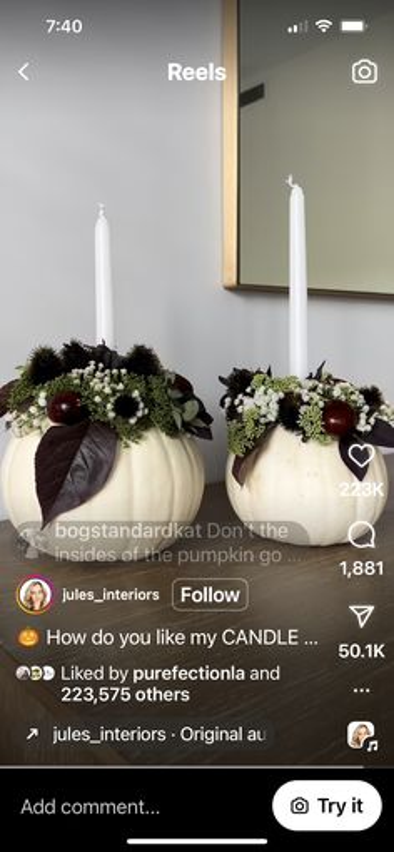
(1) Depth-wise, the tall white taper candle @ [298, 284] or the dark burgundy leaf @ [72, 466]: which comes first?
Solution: dark burgundy leaf
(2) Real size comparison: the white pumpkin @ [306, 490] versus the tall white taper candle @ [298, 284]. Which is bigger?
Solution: tall white taper candle
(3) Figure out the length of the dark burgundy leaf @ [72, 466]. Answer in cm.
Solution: 11.6
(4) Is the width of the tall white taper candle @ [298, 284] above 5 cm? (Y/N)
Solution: N
